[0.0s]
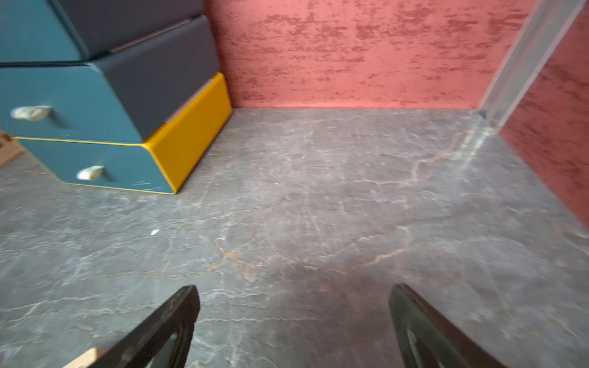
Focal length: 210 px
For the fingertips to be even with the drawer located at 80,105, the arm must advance 5.4 inches.
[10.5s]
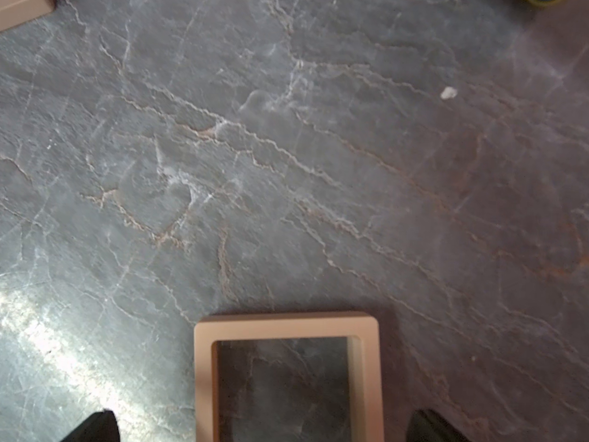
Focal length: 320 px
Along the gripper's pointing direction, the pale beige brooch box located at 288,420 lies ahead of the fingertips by 1.1 inches.
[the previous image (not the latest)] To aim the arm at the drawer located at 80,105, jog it 7.8 inches to the left and 2.4 inches up.
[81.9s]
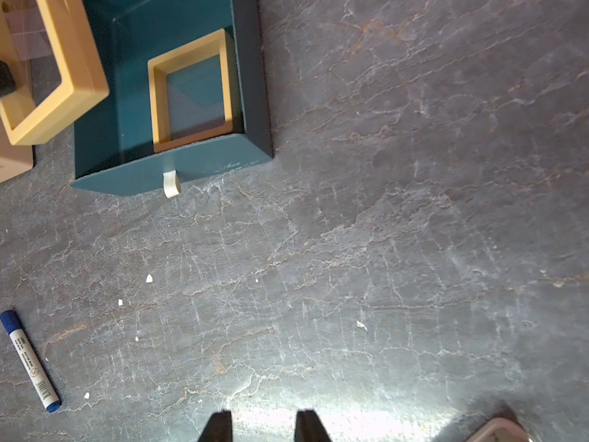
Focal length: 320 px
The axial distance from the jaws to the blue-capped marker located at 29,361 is 9.1 inches.
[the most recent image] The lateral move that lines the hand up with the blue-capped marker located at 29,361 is 11.4 inches to the left.
